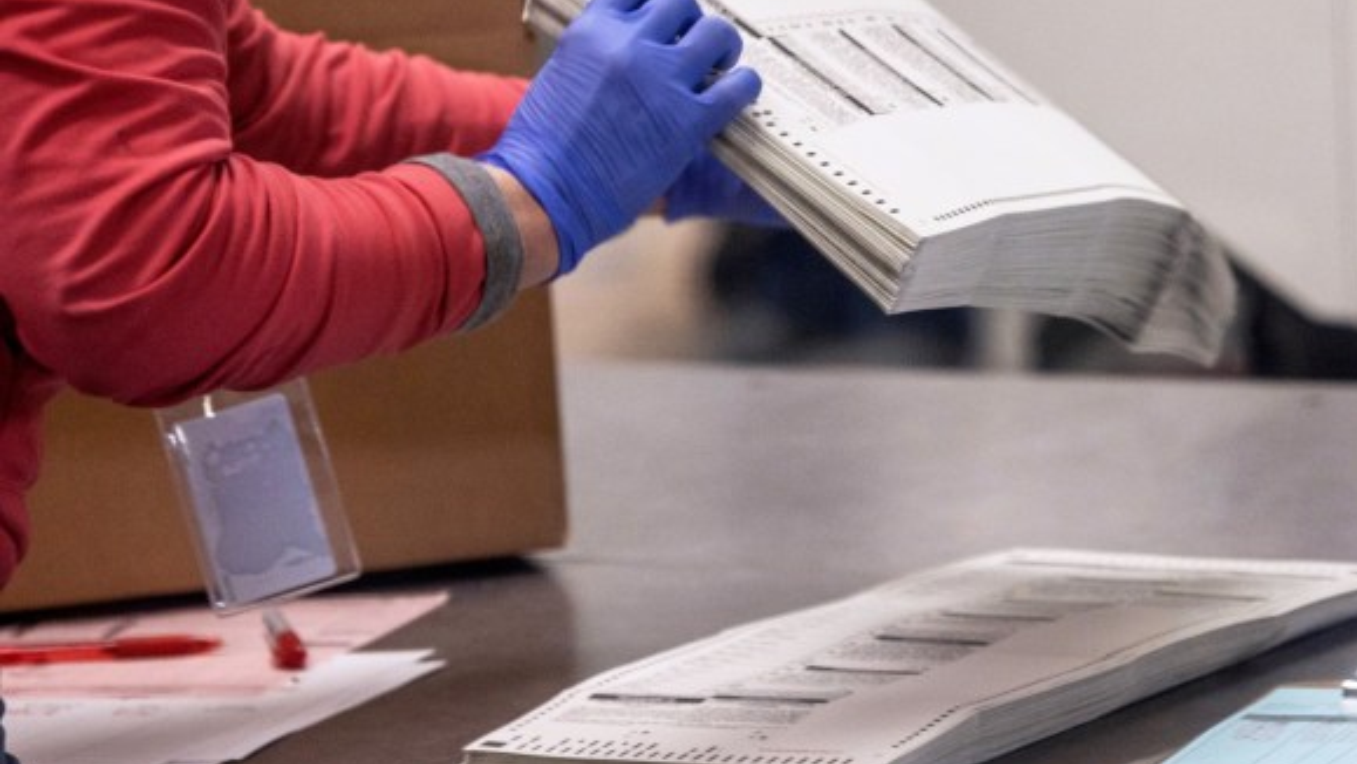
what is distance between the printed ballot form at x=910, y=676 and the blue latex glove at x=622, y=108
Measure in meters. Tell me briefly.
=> About 0.28 m, straight-line.
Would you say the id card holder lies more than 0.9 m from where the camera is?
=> Yes.
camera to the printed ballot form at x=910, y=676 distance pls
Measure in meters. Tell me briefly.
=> It's 1.87 m away.
